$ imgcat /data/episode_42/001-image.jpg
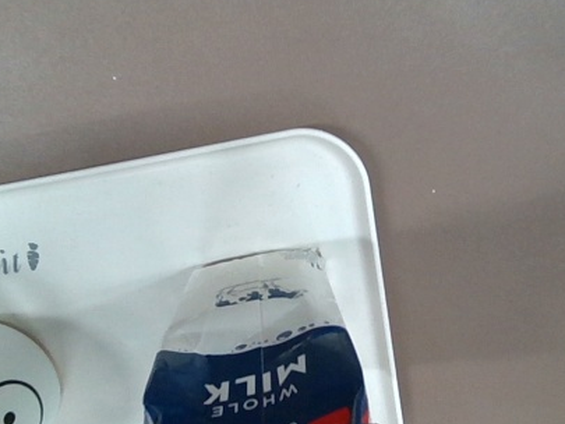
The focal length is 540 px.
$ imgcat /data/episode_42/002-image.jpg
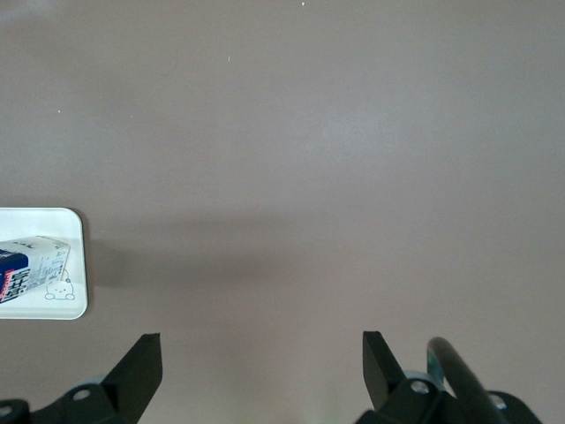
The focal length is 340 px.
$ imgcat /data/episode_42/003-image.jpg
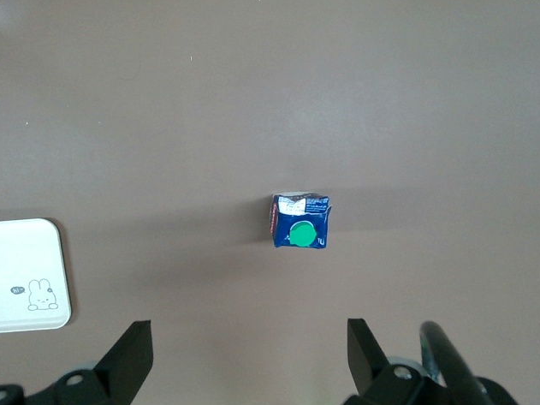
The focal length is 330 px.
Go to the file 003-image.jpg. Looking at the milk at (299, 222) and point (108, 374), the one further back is the milk at (299, 222).
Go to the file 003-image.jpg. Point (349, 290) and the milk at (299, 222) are 29.2cm apart.
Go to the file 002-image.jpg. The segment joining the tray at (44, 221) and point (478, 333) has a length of 86.0cm.
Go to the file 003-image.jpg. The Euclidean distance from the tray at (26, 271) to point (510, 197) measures 93.6cm.
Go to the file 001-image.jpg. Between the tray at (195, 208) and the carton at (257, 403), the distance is 16.1cm.
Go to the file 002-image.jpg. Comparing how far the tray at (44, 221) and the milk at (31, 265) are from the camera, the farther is the tray.
